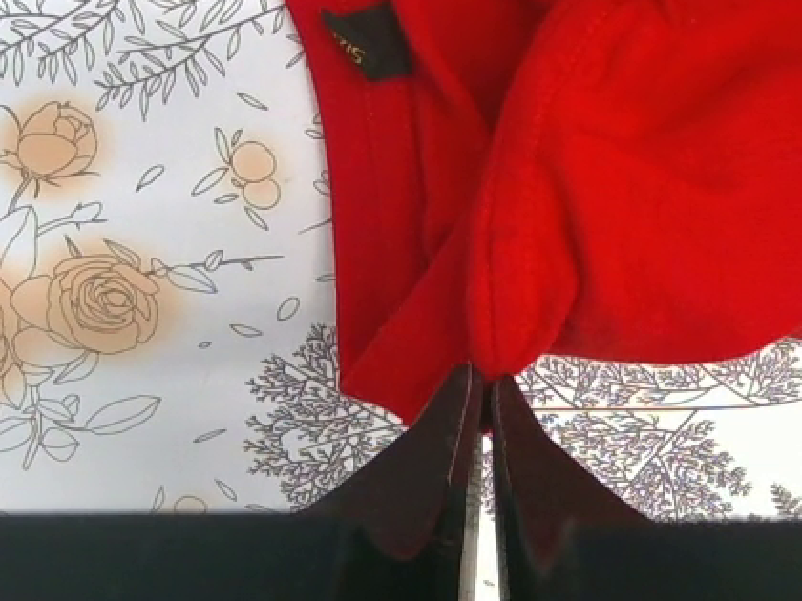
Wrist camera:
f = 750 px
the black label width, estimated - 1.3 centimetres
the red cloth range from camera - 16.2 centimetres
